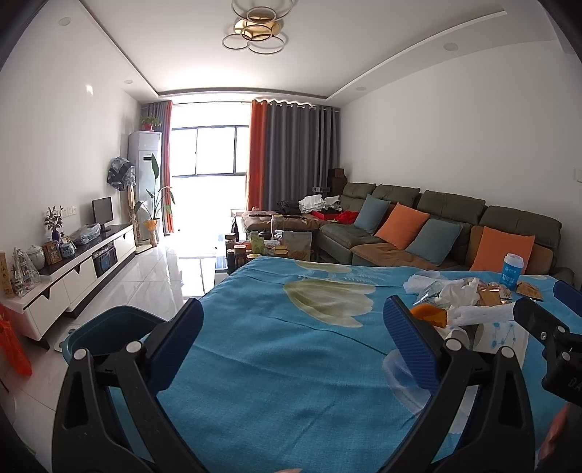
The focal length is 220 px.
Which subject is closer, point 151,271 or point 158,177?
point 151,271

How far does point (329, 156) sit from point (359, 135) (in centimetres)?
78.5

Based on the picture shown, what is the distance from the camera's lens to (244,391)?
0.166 metres

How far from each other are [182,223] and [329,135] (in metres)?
3.057

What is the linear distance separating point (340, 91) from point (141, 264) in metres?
3.643

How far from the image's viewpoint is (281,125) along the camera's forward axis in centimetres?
349.1

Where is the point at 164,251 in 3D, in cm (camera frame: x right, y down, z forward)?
(-171.7, 22.3, 262.6)

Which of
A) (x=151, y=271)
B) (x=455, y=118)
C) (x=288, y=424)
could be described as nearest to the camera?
(x=288, y=424)

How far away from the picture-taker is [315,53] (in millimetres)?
1918

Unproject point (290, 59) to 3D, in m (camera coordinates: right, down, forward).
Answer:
(-0.043, -2.104, 2.073)

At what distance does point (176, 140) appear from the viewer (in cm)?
329.1

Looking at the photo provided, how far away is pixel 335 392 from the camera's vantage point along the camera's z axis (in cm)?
17.0

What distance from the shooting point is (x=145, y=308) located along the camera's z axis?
4.552ft

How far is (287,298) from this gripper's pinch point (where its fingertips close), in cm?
22.6

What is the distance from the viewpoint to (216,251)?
2753 millimetres

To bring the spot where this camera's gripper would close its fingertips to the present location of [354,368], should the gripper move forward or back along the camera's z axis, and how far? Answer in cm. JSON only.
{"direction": "forward", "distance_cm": 7.0}

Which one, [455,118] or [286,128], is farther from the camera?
[286,128]

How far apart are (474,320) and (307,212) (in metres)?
2.925

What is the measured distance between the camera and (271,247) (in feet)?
4.186

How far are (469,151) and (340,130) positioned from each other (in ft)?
9.006

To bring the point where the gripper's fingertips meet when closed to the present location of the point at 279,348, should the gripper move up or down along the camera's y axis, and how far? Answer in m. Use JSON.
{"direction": "down", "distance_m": 0.092}

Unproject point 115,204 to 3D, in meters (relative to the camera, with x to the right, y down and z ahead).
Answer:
(-2.408, -0.417, 2.300)

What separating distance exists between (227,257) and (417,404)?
1259mm

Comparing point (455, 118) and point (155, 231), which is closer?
point (455, 118)

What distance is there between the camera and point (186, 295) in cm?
168.2

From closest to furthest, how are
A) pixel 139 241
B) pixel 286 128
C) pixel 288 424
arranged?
pixel 288 424 → pixel 139 241 → pixel 286 128

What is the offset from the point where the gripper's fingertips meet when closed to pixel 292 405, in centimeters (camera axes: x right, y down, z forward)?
(-0.1, 11.4, 2.4)
